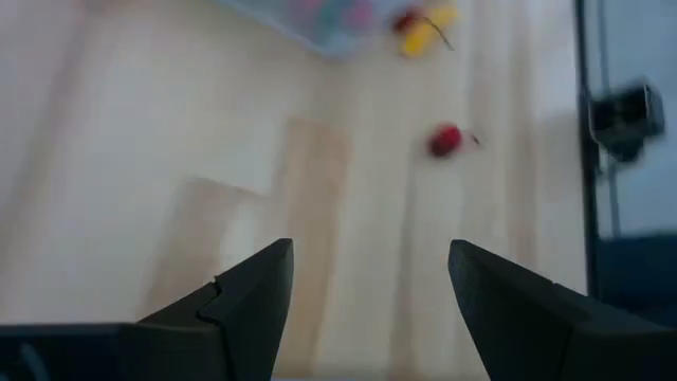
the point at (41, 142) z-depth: 14.6 cm.
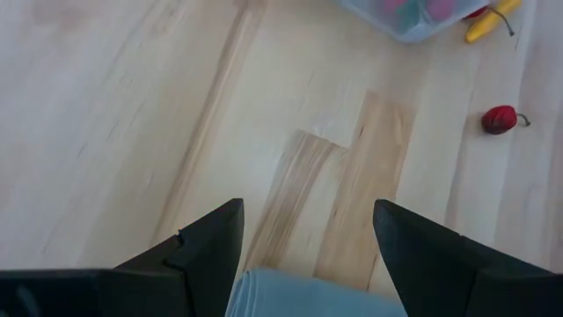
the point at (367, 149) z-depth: 20.2 cm.
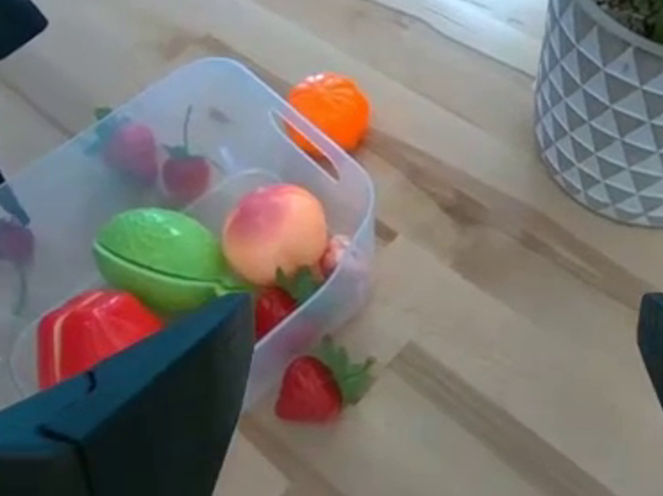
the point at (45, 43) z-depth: 46.3 cm.
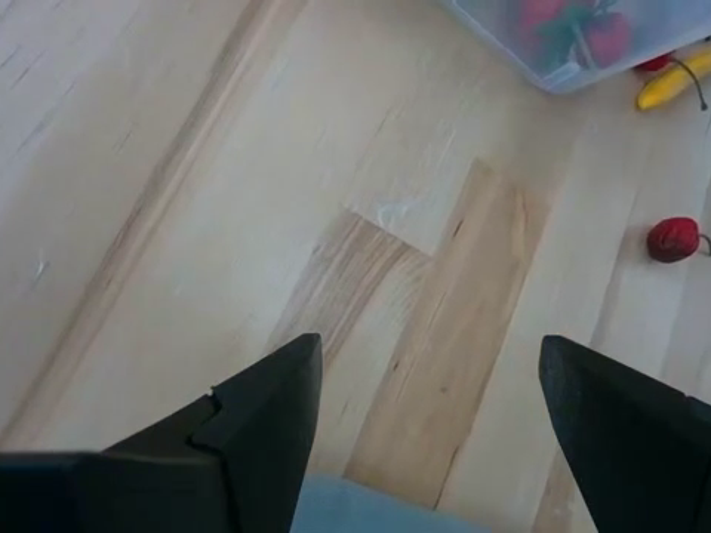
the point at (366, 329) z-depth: 17.7 cm.
